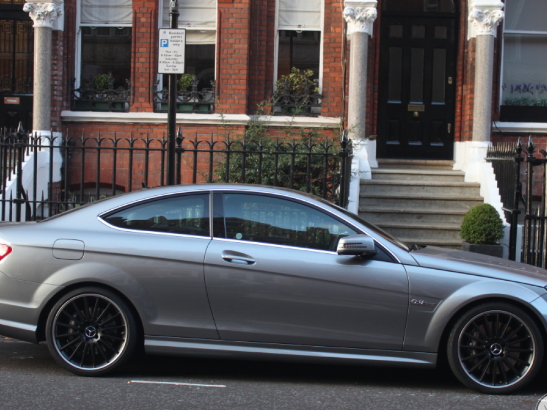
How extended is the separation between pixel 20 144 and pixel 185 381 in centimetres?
511

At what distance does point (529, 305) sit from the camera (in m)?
5.00

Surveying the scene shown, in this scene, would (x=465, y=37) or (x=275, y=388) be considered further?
(x=465, y=37)

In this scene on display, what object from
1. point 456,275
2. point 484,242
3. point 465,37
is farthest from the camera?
point 465,37

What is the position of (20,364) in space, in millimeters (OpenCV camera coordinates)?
(-2113, 1328, 5772)

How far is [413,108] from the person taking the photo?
41.3ft

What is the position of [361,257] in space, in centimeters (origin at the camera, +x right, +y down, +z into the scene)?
(66, 40, 516)

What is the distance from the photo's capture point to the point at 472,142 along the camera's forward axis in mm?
11520

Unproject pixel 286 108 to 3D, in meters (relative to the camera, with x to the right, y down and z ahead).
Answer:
(0.24, -1.77, 12.56)

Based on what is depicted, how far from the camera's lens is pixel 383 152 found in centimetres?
1256

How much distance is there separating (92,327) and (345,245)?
2.02 meters

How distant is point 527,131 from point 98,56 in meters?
8.00

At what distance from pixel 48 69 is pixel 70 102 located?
0.81 m

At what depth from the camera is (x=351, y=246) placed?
5.06 meters

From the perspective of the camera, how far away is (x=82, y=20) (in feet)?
42.6

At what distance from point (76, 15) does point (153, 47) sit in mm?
1624

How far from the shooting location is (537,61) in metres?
12.7

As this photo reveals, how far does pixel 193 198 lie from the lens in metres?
5.49

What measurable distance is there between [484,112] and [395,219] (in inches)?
101

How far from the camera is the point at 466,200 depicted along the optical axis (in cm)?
1089

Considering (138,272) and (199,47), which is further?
(199,47)

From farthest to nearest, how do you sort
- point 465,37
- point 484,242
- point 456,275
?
point 465,37 → point 484,242 → point 456,275

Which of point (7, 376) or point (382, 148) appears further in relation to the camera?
point (382, 148)
